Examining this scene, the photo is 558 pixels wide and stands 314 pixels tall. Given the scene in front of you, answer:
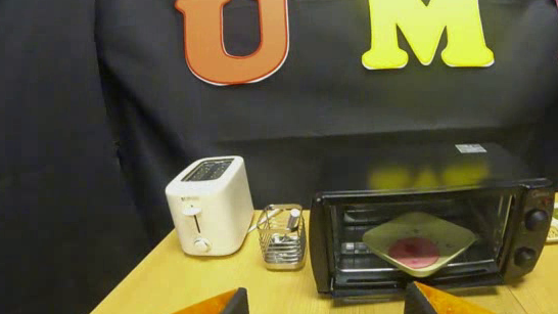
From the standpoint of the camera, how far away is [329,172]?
45.2 centimetres

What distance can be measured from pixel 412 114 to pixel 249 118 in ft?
1.23

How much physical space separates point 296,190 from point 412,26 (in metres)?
0.52

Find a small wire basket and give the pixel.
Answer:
[281,235]

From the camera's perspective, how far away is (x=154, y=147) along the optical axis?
0.83 metres

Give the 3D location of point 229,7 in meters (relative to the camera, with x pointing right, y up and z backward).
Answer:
(-0.131, 0.404, -0.707)

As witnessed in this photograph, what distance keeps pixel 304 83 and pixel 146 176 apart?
504 mm

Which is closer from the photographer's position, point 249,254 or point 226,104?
point 249,254

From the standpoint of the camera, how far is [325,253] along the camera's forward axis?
1.307ft

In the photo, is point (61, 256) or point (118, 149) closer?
point (61, 256)

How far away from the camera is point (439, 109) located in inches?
26.46

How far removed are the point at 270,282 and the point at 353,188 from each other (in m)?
0.23

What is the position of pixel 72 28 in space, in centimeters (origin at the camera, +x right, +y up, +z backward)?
(-51.5, 34.3, -61.4)

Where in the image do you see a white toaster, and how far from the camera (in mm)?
[206,203], 527 mm

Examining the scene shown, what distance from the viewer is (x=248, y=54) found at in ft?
2.38

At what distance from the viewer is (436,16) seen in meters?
0.63

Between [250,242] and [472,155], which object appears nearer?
[472,155]

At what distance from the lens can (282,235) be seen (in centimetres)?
51.8

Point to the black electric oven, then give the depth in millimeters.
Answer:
[434, 173], 388 millimeters

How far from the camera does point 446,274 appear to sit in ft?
1.23
